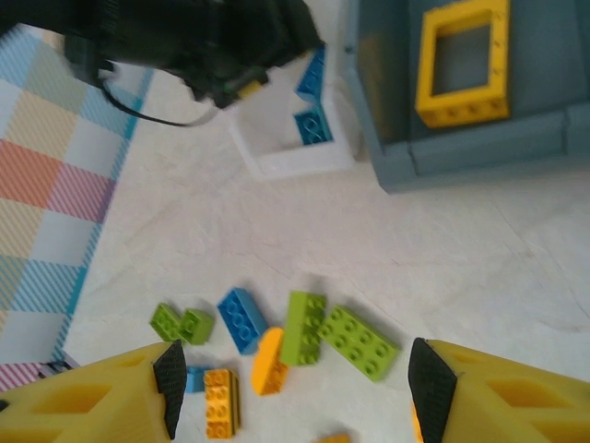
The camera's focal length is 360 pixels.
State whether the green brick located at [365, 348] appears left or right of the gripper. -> right
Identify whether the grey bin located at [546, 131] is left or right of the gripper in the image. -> right
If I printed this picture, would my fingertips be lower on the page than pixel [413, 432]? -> no
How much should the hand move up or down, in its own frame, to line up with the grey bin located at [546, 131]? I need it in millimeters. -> up: 26
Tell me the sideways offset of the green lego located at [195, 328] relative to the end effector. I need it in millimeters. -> left: 108
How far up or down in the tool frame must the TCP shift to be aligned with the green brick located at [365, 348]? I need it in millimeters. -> down: 146
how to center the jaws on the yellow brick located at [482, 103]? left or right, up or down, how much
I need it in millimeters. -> right: 144, then up: 33
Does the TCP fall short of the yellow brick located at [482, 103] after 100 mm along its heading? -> yes
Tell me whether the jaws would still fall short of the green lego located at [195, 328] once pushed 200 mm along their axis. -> yes
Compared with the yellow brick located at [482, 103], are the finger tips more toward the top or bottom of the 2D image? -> bottom
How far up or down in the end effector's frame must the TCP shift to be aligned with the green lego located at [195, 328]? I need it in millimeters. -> down: 211
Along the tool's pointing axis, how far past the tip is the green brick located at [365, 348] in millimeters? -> 148
